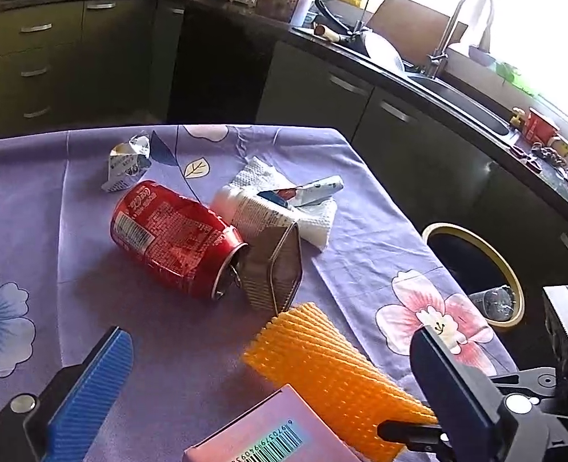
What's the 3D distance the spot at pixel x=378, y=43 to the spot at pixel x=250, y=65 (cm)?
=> 47.3 cm.
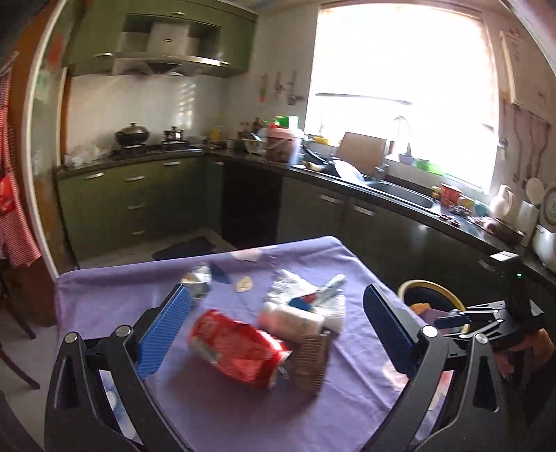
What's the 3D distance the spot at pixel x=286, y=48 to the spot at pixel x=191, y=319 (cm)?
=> 213.4 cm.
